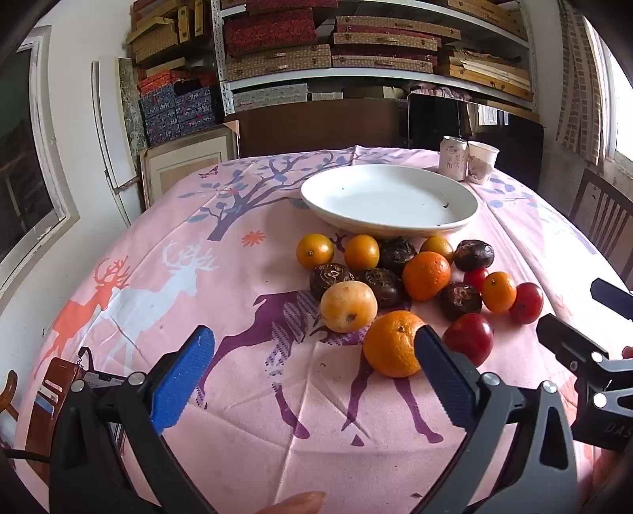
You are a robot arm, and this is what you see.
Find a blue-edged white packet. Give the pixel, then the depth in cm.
I can't tell, because I don't see any blue-edged white packet.
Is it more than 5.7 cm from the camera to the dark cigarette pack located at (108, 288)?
I can't answer that: there isn't a dark cigarette pack in the photo.
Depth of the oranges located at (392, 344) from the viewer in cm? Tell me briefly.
From the lens, the oranges located at (392, 344) is about 14 cm away.
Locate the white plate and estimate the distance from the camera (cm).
(390, 198), 36 cm
